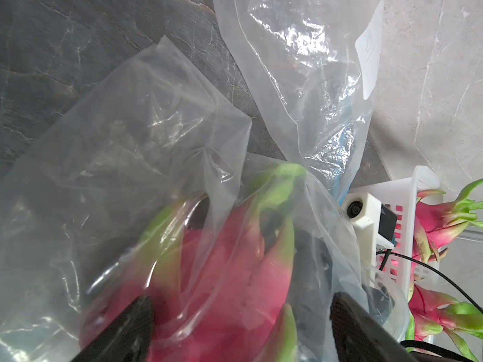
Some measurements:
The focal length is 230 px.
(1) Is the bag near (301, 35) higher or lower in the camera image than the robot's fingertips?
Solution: Higher.
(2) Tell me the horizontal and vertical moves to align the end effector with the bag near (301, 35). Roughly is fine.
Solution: Right: 4 cm; up: 10 cm.
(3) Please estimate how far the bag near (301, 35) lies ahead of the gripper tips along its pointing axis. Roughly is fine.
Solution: Approximately 13 cm.
